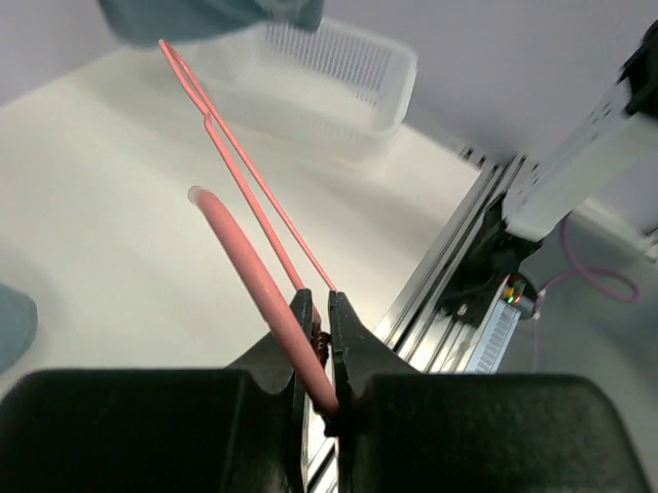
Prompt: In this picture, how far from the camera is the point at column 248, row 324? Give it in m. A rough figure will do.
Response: 0.54

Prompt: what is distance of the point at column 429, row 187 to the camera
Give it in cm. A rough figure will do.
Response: 72

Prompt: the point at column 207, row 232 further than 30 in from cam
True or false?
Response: False.

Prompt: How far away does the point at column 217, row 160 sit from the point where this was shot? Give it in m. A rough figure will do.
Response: 0.67

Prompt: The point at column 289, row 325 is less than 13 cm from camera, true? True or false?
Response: True.

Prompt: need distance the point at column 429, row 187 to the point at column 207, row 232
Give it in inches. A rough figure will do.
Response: 15

